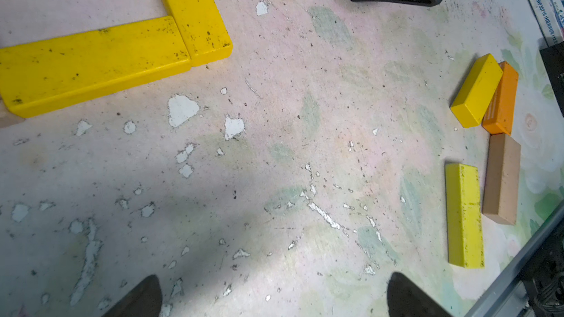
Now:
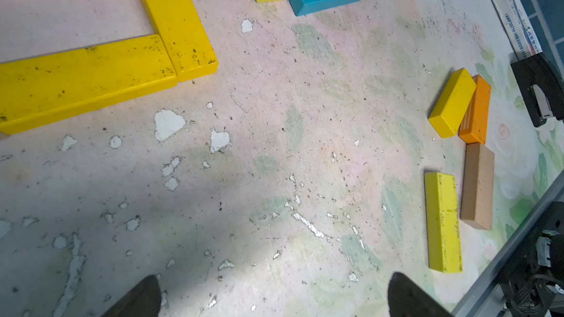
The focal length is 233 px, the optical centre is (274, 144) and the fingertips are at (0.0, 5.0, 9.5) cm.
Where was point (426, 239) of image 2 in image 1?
[446, 233]
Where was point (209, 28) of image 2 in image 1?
[223, 10]
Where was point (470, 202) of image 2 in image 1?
[493, 196]
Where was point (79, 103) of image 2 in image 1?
[93, 87]
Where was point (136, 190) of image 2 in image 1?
[151, 177]
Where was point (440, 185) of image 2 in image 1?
[462, 177]
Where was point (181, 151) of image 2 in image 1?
[195, 138]
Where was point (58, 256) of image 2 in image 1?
[75, 241]
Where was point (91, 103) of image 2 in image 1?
[104, 87]
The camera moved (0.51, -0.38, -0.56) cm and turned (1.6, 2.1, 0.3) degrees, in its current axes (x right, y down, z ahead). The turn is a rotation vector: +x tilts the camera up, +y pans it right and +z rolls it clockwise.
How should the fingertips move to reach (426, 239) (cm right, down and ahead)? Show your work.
Same point in image 1: (446, 233)
Lens distortion: small
Without the rotation = (446, 233) rotated by (-1.6, -2.1, -0.3) degrees = (435, 237)
Disparity in x = 435 - 426 = 9 px, too small to triangulate
Estimated depth ≈ 23.1 cm
Right of the camera ≈ 15.2 cm
Down from the camera ≈ 8.8 cm
From the fingertips = (right, down, depth) - fingertips = (15.2, 8.8, 23.1) - (0.0, 5.0, 9.5) = (15.2, 3.8, 13.6) cm
If I closed now, would that point be between the fingertips? no
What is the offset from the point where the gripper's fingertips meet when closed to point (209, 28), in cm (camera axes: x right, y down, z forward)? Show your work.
Same point in image 1: (223, 10)
Lens distortion: small, but non-square pixels can throw off triangulation
Estimated depth ≈ 17.6 cm
Right of the camera ≈ -4.9 cm
Down from the camera ≈ -8.3 cm
From the fingertips = (right, down, depth) - fingertips = (-4.9, -8.3, 17.6) - (0.0, 5.0, 9.5) = (-4.9, -13.3, 8.1) cm
If I closed now, would that point be between the fingertips? no
